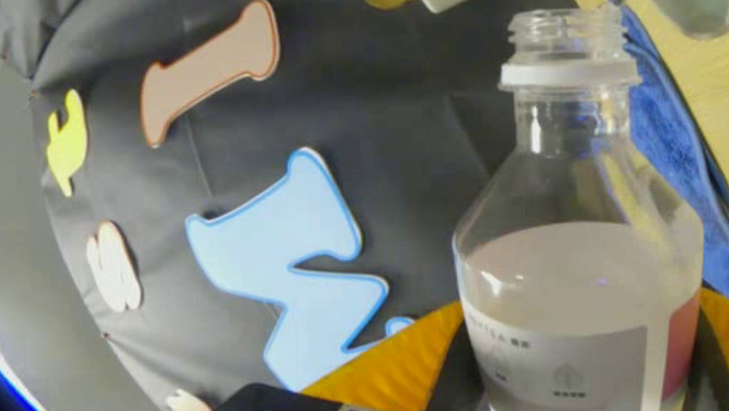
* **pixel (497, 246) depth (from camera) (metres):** 0.088
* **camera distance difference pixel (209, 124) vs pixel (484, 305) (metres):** 0.524
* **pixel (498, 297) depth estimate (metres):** 0.086
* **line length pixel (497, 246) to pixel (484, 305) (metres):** 0.015
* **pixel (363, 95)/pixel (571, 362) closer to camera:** pixel (571, 362)
